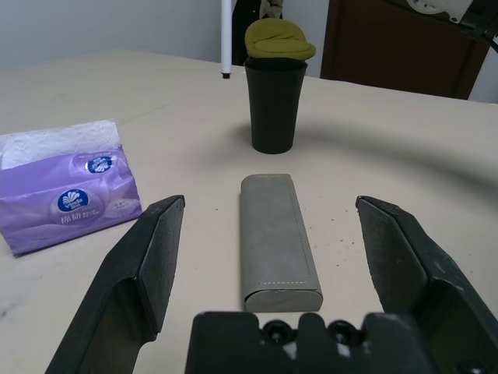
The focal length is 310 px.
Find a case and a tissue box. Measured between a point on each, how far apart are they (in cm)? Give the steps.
Case: at (274, 238), depth ≈ 25.9 cm
Tissue box: at (65, 195), depth ≈ 26.9 cm
Difference in the image plane ≈ 18.8 cm
Depth difference = 26.9 - 25.9 = 1.0 cm
Straight-line distance = √(difference in the image plane² + depth difference²) = √(18.8² + 1.0²) = 18.8 cm
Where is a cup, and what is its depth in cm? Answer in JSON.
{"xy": [274, 105], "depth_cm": 38.9}
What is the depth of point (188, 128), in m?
0.512
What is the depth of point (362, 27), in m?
1.963
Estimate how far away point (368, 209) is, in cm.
11.6
